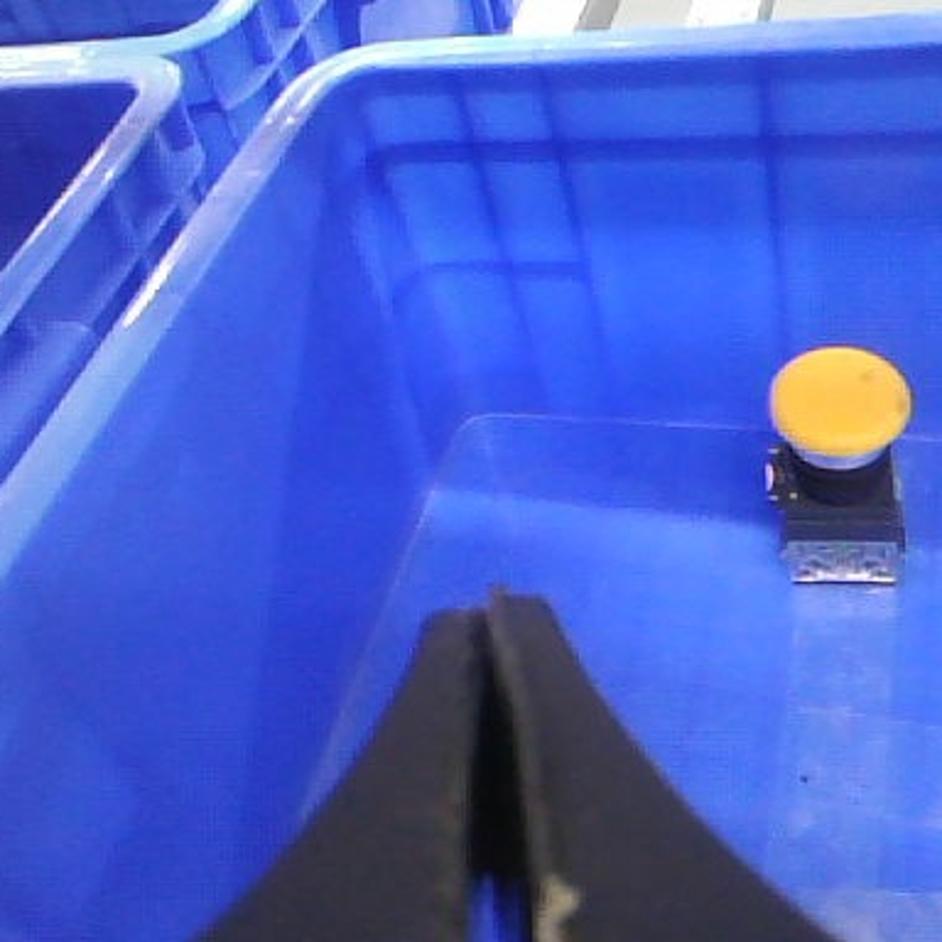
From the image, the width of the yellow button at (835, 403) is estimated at 0.04 m.
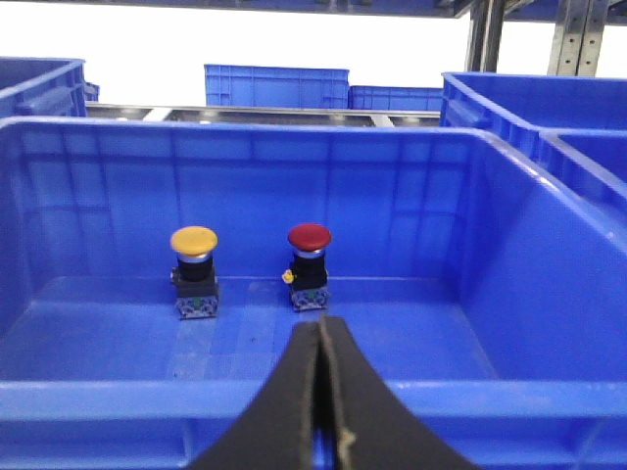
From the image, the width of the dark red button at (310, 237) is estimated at 0.04 m.
